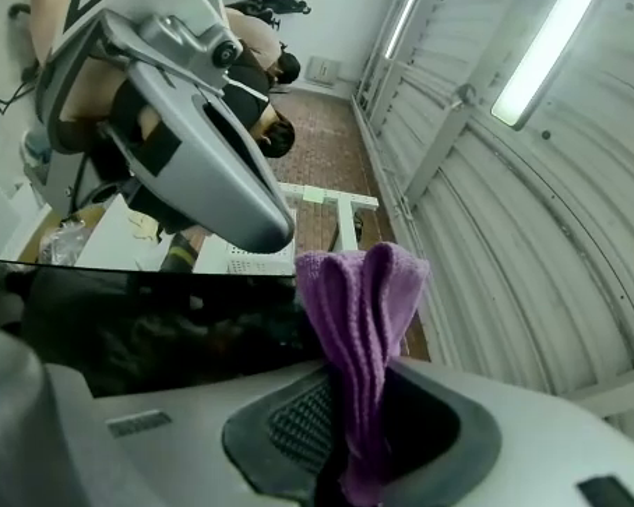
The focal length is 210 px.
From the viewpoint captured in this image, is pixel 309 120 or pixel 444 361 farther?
pixel 309 120

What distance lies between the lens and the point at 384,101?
297.7 centimetres

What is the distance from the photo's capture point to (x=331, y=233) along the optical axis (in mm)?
1652

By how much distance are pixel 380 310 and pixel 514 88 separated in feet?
4.042

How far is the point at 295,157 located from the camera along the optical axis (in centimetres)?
226.9

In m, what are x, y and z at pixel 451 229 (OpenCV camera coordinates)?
(1.092, -0.204, 1.490)

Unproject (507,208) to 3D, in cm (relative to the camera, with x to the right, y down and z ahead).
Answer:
(117.1, -29.7, 96.7)

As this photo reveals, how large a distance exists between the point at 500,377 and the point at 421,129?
8.362ft

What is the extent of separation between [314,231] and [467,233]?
1.179m

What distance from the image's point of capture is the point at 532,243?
783 millimetres

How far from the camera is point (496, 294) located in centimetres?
100.9

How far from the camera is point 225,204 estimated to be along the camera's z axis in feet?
0.281

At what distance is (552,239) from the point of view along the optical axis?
0.664 m

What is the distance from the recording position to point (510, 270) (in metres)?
0.925

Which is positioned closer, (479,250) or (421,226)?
(479,250)

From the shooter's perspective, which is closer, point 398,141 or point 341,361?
point 341,361

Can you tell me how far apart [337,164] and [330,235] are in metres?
1.132

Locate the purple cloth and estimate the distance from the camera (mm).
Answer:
[359,324], 86 mm
